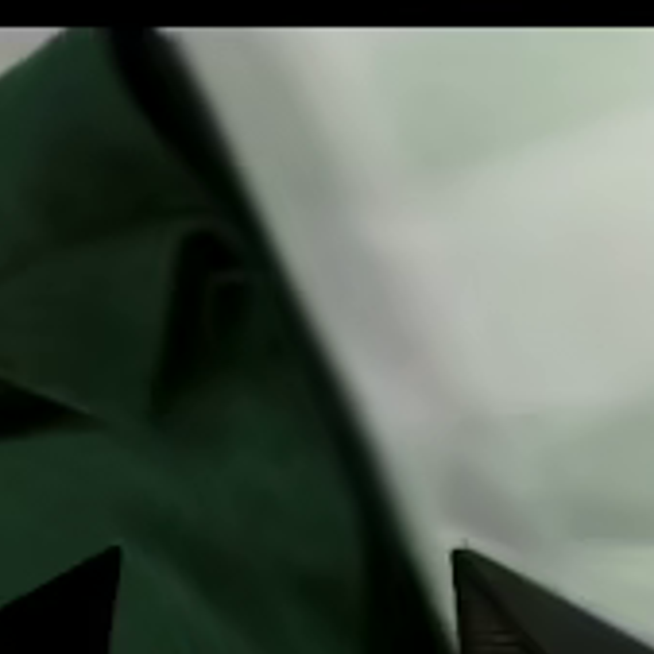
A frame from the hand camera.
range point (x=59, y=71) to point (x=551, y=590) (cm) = 14.1
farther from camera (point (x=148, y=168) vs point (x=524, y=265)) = point (x=148, y=168)
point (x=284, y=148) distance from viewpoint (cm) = 16.5
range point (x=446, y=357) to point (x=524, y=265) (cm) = 2.5
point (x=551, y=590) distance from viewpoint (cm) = 17.8
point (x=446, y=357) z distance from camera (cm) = 16.6
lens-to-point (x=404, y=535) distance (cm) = 19.2
